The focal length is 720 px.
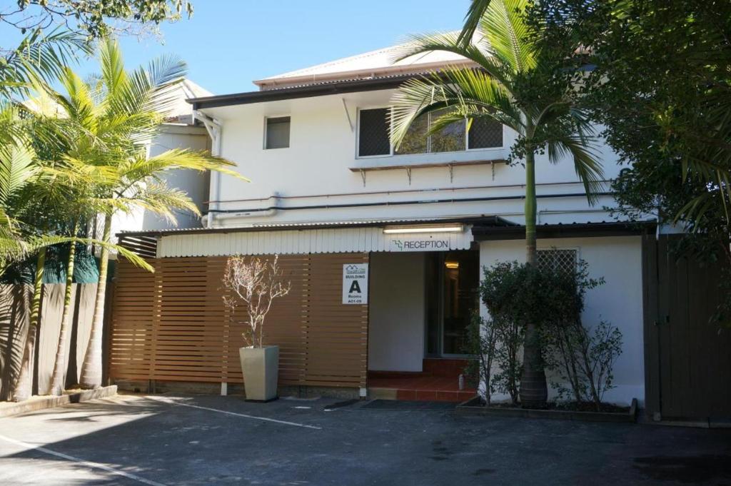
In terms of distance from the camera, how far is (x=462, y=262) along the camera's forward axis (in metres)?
14.9

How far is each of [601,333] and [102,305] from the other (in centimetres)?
839

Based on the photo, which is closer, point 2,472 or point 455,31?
point 2,472

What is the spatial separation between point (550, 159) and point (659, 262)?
2.26 metres

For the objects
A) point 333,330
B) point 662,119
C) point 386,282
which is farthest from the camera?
point 386,282

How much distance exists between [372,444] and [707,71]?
17.7 ft

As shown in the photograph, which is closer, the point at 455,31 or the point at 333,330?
the point at 455,31

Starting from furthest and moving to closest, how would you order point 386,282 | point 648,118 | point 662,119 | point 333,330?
1. point 386,282
2. point 333,330
3. point 648,118
4. point 662,119

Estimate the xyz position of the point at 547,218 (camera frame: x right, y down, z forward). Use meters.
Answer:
(3.39, -0.47, 13.41)

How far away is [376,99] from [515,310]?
6533mm

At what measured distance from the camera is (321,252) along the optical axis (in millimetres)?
12914

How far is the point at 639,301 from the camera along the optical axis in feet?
34.9

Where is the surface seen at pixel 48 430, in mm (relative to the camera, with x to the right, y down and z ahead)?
(-4196, 2488, 9539)

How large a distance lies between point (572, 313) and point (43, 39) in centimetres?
765

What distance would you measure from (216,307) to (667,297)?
7824 millimetres

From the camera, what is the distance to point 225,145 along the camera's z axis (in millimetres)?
16312

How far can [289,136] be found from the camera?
15.9 metres

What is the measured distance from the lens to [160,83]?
1299cm

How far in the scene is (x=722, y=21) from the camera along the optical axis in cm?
548

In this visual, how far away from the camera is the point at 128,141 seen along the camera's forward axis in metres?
12.4

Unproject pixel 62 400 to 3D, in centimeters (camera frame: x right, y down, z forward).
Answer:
(-496, 258, 1177)

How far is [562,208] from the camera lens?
13398 millimetres

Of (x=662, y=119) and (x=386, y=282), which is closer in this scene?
(x=662, y=119)
